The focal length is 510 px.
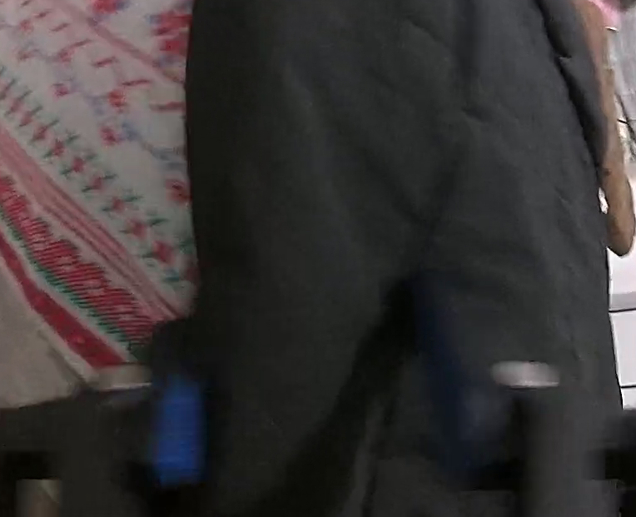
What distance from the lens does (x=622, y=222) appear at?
84.2cm

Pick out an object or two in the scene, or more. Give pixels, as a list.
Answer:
- black coat [381,95]
- bed [7,361]

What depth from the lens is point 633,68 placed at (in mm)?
1616

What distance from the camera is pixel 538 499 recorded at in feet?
0.187

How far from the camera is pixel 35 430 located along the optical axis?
71mm

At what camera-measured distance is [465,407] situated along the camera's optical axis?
2.92 inches

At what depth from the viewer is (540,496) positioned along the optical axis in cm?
5.7

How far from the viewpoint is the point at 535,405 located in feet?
0.235

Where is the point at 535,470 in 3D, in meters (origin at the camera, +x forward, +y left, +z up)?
(0.061, -0.029, -0.030)

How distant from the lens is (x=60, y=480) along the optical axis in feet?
0.203
